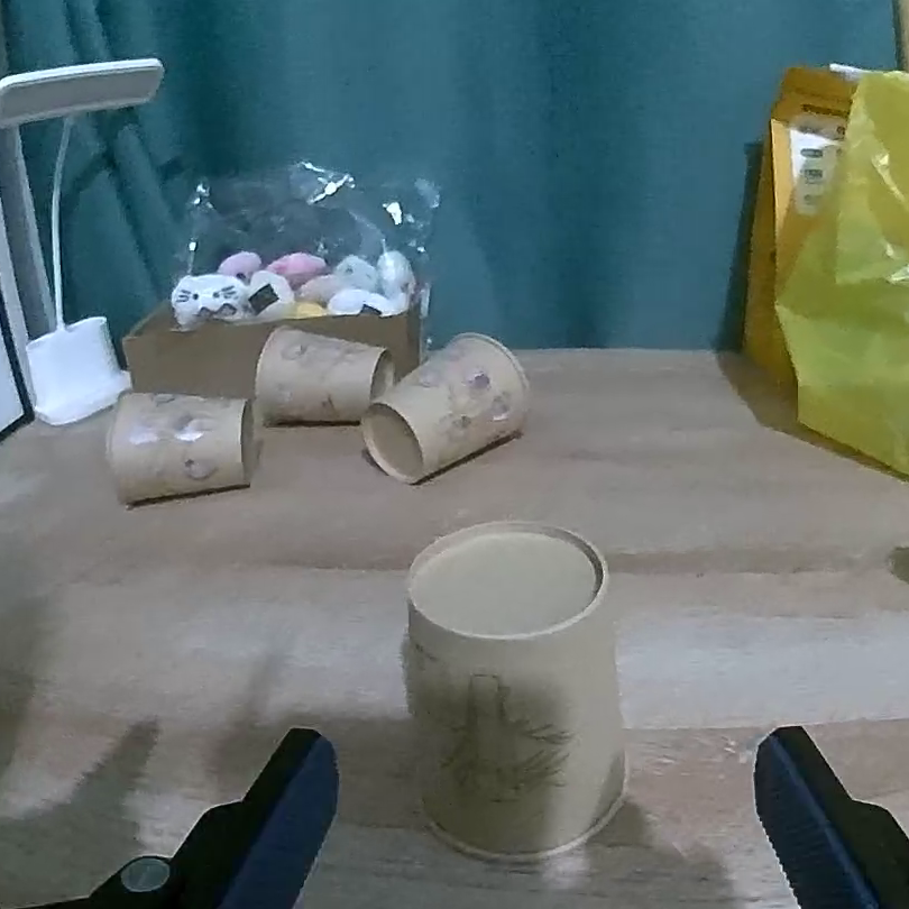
If the white desk lamp were put where the paper cup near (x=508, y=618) is and the paper cup where the white desk lamp is, would the paper cup be moving away from the camera?

Yes.

True or false: from the camera, it is false that the white desk lamp is right of the paper cup?

True.

If I poke the left side of the white desk lamp, as seen in the image, does it move closer to the paper cup?

Yes.

Towing the paper cup and the white desk lamp away from the lens together, is the paper cup the trailing one?

Yes.

